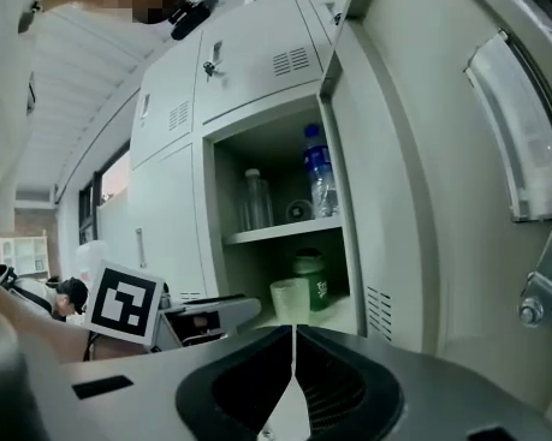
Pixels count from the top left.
true distance pixel (337, 403) to pixel (207, 230)	333 mm.
pixel (276, 89) distance from lens	306 mm.
depth of pixel (336, 395)	58 mm.
